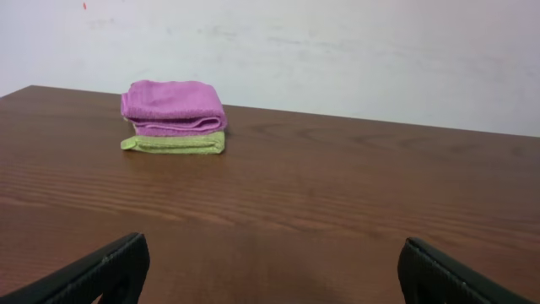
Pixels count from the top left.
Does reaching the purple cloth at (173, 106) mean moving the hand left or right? Left
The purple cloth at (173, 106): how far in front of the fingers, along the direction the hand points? Around 13.8 inches
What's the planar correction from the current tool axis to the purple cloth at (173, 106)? Left 6.2 inches, down 2.1 inches
